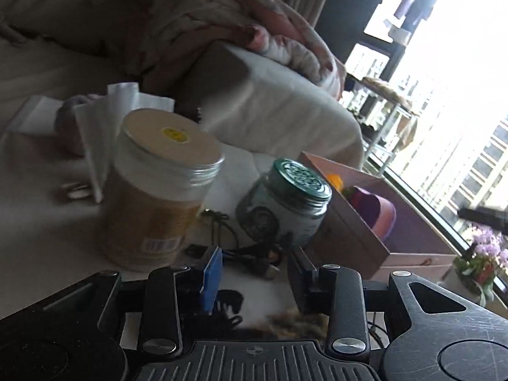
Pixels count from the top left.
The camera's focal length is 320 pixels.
From the camera's viewpoint, does the short green-lidded jar seen at (283, 205) sit closer or farther than the tall beige-lidded jar seen at (158, 188)? Answer in JSON. Answer: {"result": "farther"}
Say right or left: which way should the sponge move to be centred horizontally in this photo? Answer in JSON. Answer: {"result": "left"}
To get to the sponge, must the tall beige-lidded jar seen at (158, 188) move right or left in the picture? Answer in JSON. Answer: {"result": "right"}
If the gripper picked up the tall beige-lidded jar seen at (158, 188), would it bring it closer to the camera or farther from the camera to place it at the box seen at (351, 240)? Answer in JSON. Answer: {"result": "farther"}
Pick the tall beige-lidded jar seen at (158, 188) as your reference: is the short green-lidded jar seen at (283, 205) to the left or to the right in the frame? Answer in JSON. Answer: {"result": "right"}
Using the box seen at (351, 240) as the anchor, say whether the tall beige-lidded jar seen at (158, 188) is right or left of it in the image. Answer in JSON. Answer: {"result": "left"}
Is the short green-lidded jar seen at (283, 205) under 4.6 cm wide? Answer in JSON. Answer: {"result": false}
